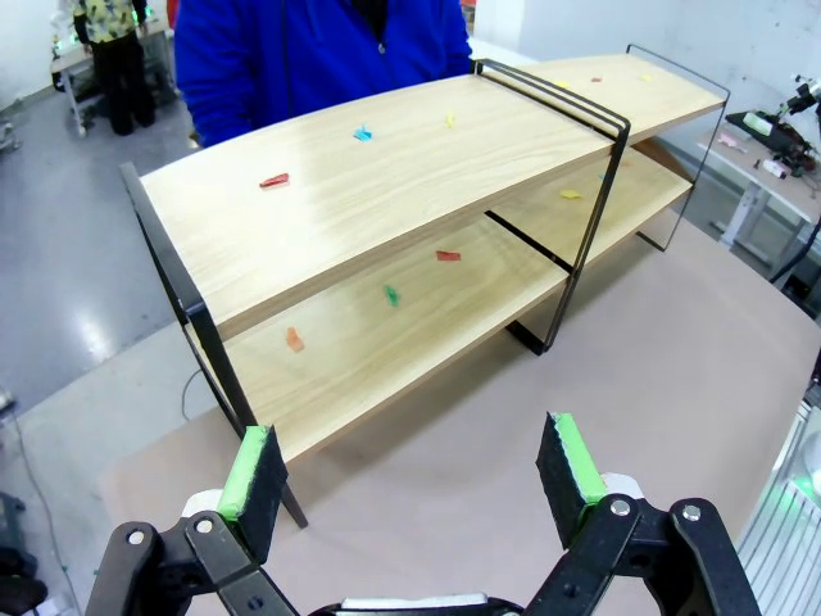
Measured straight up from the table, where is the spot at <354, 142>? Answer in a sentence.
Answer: It's 339 mm up.
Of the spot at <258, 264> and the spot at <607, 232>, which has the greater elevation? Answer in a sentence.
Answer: It's the spot at <258, 264>.
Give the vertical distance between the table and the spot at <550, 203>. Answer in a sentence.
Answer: Its height is 158 mm.
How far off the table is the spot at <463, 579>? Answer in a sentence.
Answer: It's 0 mm up.
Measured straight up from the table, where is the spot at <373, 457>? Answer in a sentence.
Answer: Its height is 0 mm.
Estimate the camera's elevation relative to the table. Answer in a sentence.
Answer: The camera is at 522 mm.
